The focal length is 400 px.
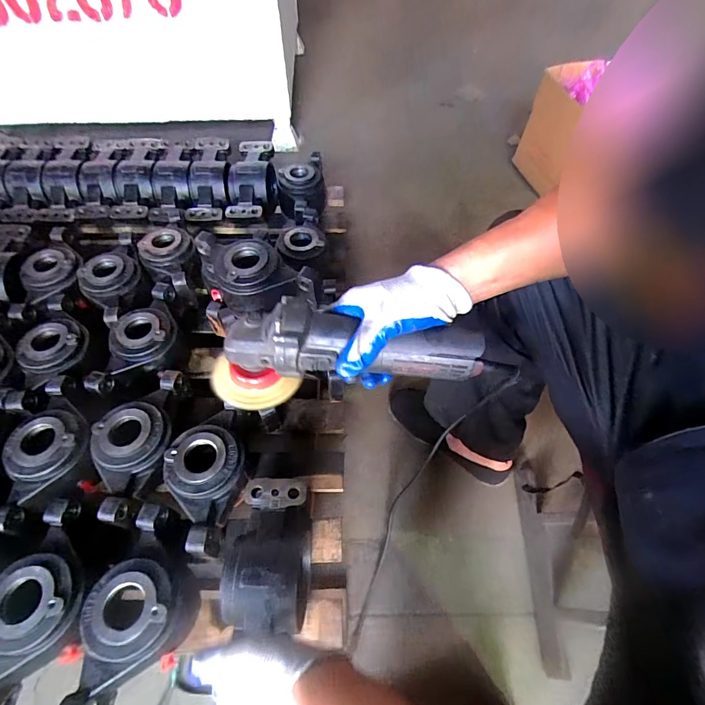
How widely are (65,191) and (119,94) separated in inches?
22.82

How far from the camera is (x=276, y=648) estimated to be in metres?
0.31

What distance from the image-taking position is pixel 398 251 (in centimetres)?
111.1

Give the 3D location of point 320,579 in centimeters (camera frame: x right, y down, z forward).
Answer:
(-5.1, 36.5, 63.7)

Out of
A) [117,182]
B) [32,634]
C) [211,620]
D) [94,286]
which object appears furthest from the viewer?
[117,182]

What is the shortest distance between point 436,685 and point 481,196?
1193 mm

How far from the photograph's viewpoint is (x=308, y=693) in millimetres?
270

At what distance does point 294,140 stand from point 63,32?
2.110ft

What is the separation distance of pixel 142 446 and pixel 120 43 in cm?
114.1

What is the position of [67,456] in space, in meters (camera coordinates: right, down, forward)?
(-0.398, 0.145, 0.553)

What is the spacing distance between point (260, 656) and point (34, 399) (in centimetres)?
56.2

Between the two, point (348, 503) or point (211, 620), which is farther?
point (348, 503)

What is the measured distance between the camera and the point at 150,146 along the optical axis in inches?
38.24

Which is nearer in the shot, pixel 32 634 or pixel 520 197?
pixel 32 634

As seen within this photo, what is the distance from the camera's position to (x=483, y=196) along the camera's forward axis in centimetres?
122.3

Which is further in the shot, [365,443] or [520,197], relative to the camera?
[520,197]

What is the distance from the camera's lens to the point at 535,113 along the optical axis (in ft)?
3.78

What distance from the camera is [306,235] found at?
83.8 centimetres

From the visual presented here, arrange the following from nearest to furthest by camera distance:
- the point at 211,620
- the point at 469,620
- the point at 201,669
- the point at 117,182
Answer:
the point at 201,669 < the point at 211,620 < the point at 469,620 < the point at 117,182

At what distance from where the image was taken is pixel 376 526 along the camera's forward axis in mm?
706

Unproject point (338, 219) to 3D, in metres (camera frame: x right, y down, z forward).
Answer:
(-0.037, -0.339, 1.008)

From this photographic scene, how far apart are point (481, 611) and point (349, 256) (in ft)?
2.60

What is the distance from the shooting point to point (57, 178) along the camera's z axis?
89.5 centimetres
